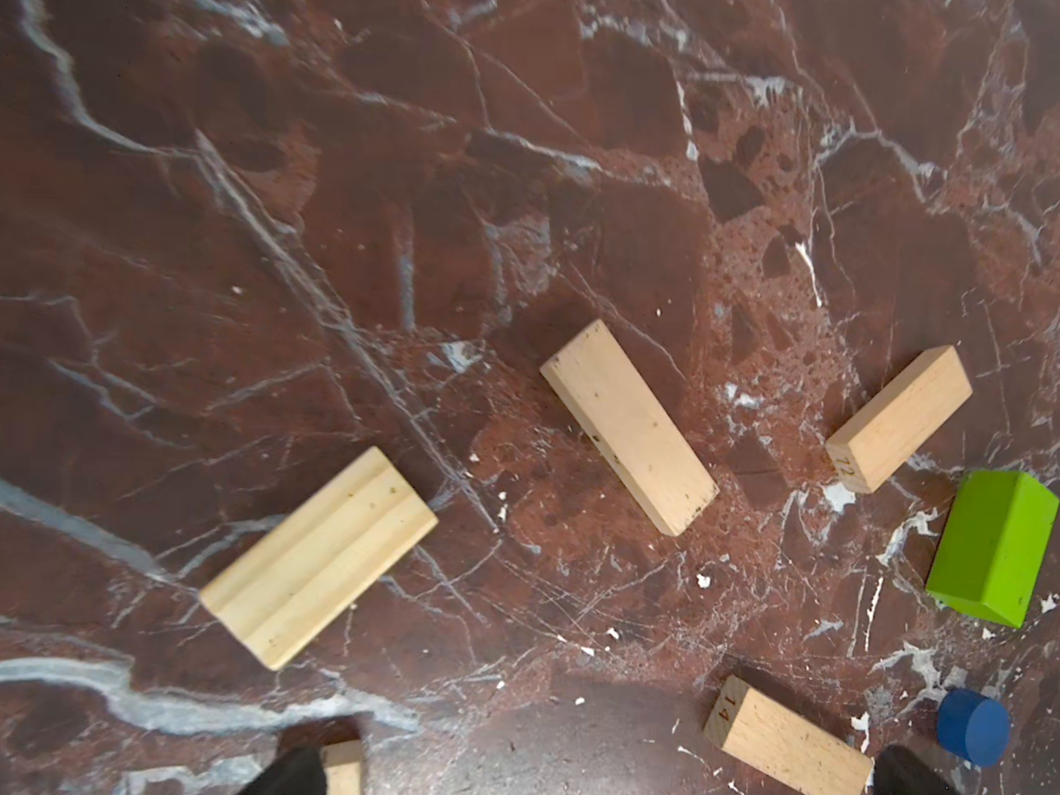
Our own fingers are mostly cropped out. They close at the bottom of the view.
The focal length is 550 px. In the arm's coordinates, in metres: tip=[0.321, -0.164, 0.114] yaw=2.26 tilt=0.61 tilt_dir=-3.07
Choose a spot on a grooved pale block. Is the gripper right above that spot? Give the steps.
Grooved pale block: pixel (752, 726)
Going straight down, the gripper lands at: (485, 628)
Offset right in the image ≈ 0.101 m
Offset up in the image ≈ -0.042 m
Image right, in the arm's axes = (cos(yaw), sin(yaw)) = (cos(2.26), sin(2.26)) = (-0.636, 0.772)
Image up, in the arm's axes = (-sin(yaw), cos(yaw)) = (-0.772, -0.636)
Move = offset right × image right + offset up × image up = 0.101 × (-0.636, 0.772) + (-0.042) × (-0.772, -0.636) = (-0.032, 0.105) m
Target = tip + move = (0.321, -0.164) + (-0.032, 0.105) = (0.289, -0.059) m
Length of the move = √((-0.032)² + 0.105²) = 0.110 m
Lined up (within 0.02 m)? 0.110 ≥ 0.02, so no
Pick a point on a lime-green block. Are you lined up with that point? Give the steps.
Lime-green block: pixel (1004, 507)
Going straight down, the gripper lands at: (485, 628)
Offset right in the image ≈ 0.231 m
Offset up in the image ≈ 0.035 m
Image right, in the arm's axes = (cos(yaw), sin(yaw)) = (cos(2.26), sin(2.26)) = (-0.636, 0.772)
Image up, in the arm's axes = (-sin(yaw), cos(yaw)) = (-0.772, -0.636)
Move = offset right × image right + offset up × image up = 0.231 × (-0.636, 0.772) + 0.035 × (-0.772, -0.636) = (-0.174, 0.156) m
Target = tip + move = (0.321, -0.164) + (-0.174, 0.156) = (0.147, -0.008) m
Length of the move = √((-0.174)² + 0.156²) = 0.234 m
Lined up (within 0.02 m)? 0.234 ≥ 0.02, so no
